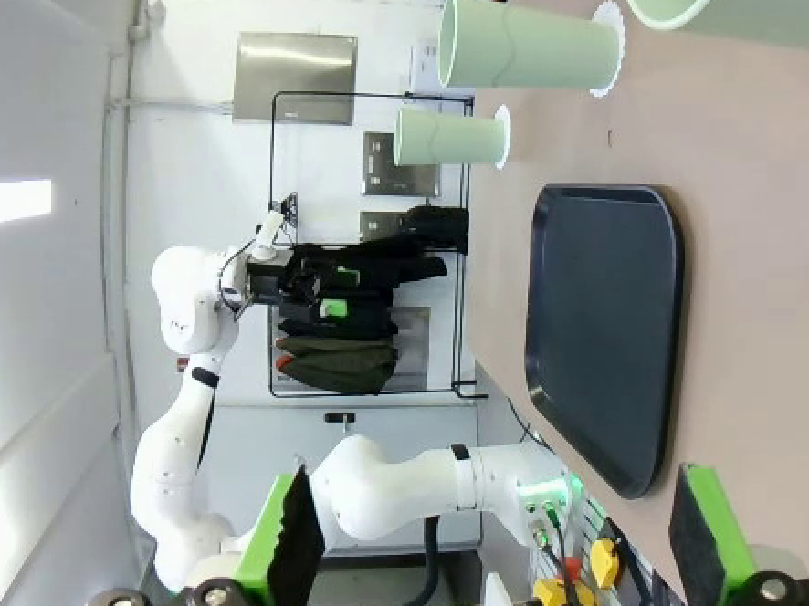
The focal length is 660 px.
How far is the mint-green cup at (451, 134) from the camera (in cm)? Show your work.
Physical span ≈ 6.8 cm
Endpoints: (451, 162), (452, 115)
Span in pixels = √((452 − 451)² + (162 − 115)²) = 47 px
Distance from the camera = focal length × physical span ÷ span in pixels = 660 × 6.8 ÷ 47 = 95.5 cm
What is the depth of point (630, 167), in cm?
56.7
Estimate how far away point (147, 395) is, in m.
4.119
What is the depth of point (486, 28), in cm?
54.1
